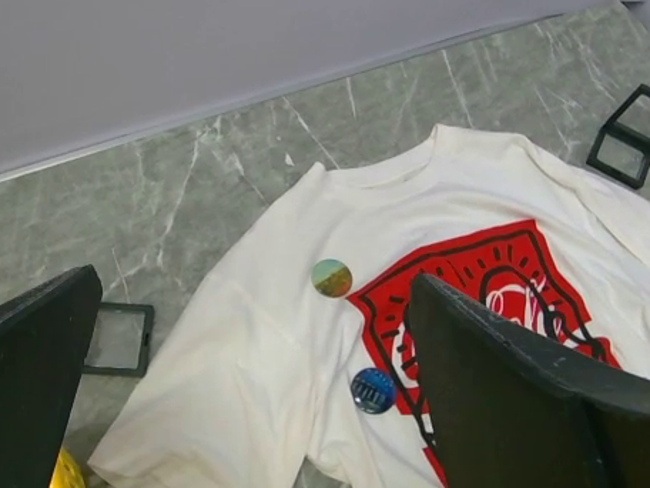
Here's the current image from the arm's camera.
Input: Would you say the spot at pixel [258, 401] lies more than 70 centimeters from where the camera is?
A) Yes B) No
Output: B) No
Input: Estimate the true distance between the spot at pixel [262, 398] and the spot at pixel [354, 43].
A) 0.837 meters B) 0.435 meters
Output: B) 0.435 meters
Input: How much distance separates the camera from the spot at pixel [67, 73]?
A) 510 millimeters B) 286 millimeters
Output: A) 510 millimeters
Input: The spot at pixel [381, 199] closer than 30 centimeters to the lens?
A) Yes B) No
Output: B) No
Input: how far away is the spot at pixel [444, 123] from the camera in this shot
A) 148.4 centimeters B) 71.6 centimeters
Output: B) 71.6 centimeters
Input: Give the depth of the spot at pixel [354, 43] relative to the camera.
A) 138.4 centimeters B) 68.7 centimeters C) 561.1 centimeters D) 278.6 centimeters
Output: B) 68.7 centimeters
